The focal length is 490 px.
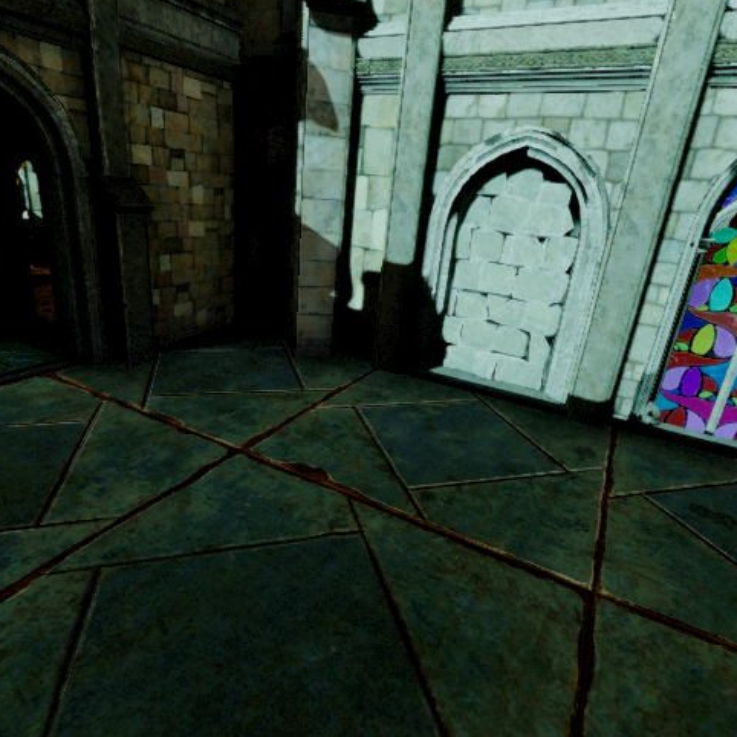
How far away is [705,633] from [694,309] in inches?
191

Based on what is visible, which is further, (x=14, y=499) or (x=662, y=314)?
(x=662, y=314)

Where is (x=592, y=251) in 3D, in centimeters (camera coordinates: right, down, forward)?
(330, -173, 744)

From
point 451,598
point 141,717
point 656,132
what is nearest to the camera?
point 141,717

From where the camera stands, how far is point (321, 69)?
788 centimetres

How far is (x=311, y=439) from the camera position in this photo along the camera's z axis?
6434 mm

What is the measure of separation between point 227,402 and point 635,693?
5738 millimetres

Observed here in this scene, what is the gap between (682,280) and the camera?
700 centimetres

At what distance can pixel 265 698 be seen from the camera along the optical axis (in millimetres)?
3141

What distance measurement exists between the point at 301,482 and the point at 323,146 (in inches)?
227

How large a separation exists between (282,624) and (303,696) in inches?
23.2

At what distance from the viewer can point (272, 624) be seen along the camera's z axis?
12.1 ft

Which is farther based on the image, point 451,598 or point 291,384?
point 291,384

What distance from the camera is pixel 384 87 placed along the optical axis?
8.05m

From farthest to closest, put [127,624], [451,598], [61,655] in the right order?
[451,598]
[127,624]
[61,655]

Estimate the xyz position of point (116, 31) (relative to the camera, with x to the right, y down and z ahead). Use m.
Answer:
(-3.64, -4.86, 6.93)

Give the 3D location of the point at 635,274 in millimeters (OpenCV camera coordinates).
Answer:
(3657, -1294, 6948)

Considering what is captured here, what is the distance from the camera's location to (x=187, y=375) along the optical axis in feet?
26.5

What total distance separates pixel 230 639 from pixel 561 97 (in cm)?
778

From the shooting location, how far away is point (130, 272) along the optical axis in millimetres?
7718

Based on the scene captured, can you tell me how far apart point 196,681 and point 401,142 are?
759 cm

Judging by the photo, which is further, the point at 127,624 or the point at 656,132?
the point at 656,132

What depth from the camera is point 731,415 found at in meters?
7.52
